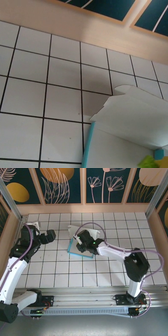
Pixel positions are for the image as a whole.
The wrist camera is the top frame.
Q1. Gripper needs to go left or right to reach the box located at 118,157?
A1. My answer: right.

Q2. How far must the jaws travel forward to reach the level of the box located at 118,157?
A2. Looks like 9.6 in.

